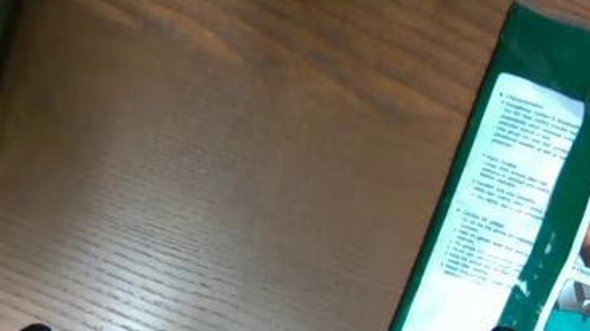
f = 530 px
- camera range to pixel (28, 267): 11.4 inches.
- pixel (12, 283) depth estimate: 11.4 inches.
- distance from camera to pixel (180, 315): 11.8 inches.
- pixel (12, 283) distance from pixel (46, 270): 0.8 inches.
